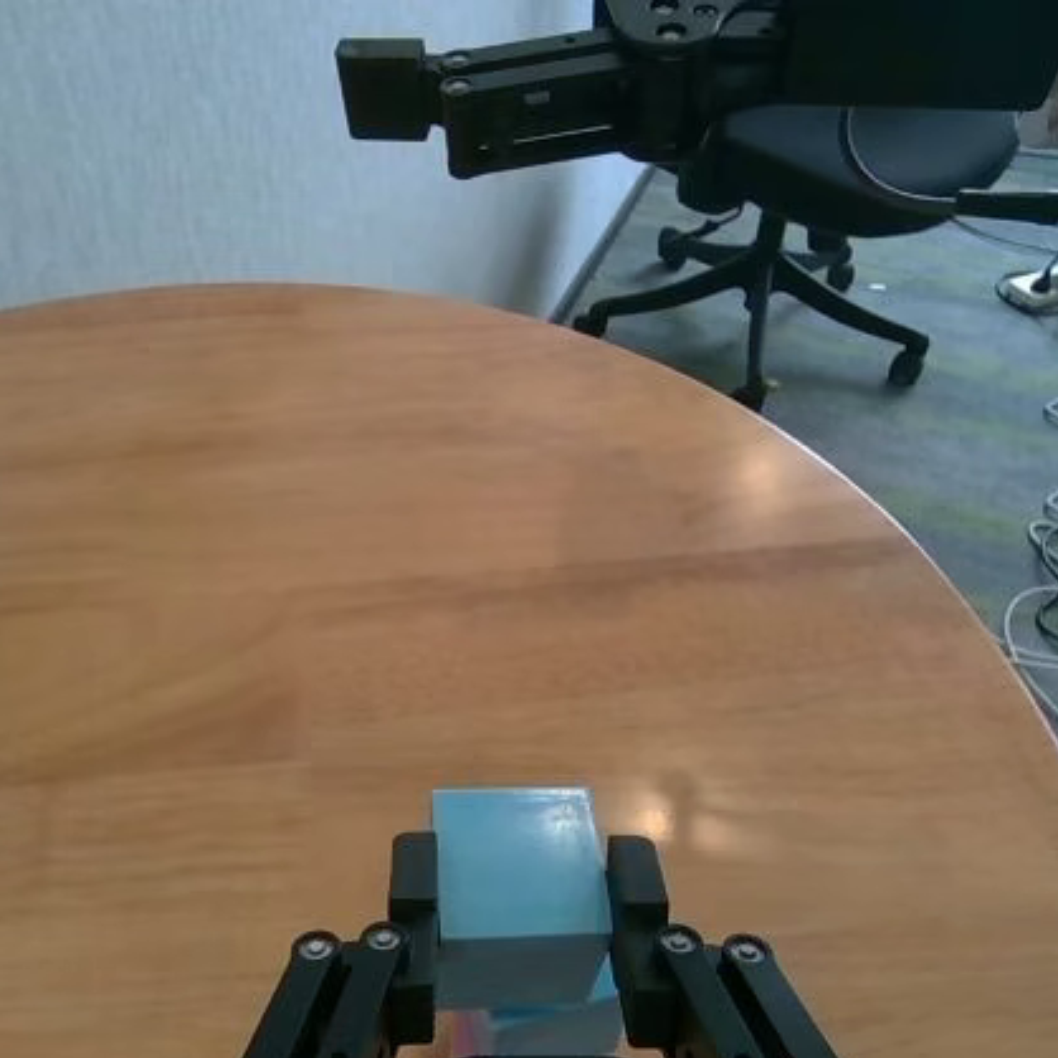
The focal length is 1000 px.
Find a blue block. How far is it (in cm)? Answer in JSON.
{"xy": [520, 859], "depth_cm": 17.8}
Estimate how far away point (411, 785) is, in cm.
30.2
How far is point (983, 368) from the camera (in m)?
1.841
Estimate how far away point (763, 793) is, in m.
0.300
